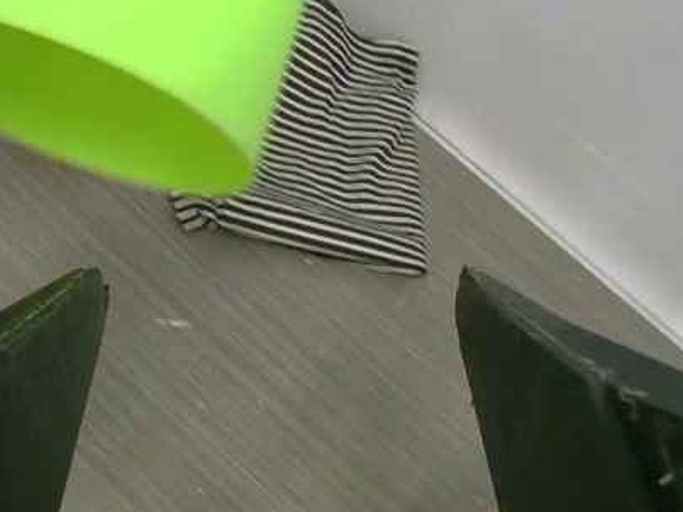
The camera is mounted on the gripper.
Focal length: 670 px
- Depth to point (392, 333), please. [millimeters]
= 540
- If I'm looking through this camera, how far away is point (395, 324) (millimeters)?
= 545
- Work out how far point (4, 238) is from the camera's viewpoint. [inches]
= 17.6
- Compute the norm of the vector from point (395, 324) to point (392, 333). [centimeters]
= 0.8
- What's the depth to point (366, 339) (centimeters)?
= 52.7
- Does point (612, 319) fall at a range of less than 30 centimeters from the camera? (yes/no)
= No
